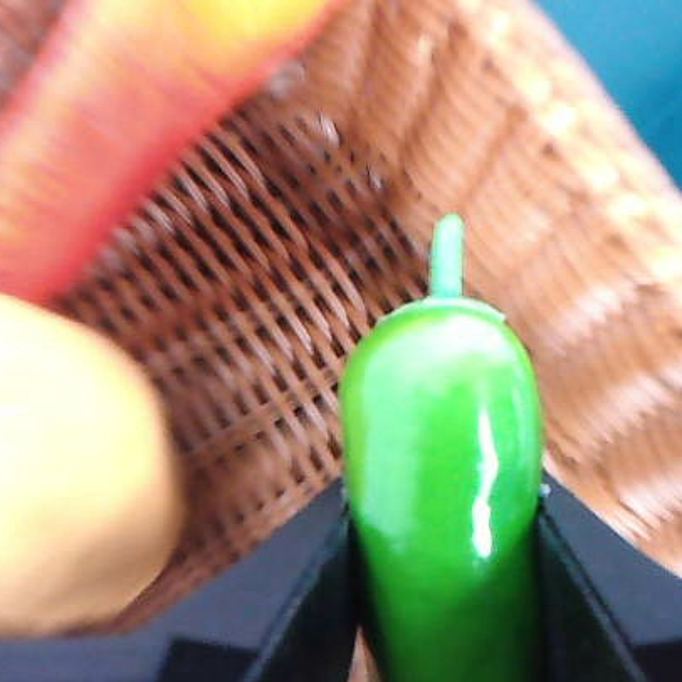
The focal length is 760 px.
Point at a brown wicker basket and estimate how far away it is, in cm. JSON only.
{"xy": [437, 99], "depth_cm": 17.5}
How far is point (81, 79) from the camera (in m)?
0.16
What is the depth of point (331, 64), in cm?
19.4
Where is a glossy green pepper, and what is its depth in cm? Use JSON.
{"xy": [440, 402], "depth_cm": 8.8}
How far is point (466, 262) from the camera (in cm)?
19.4
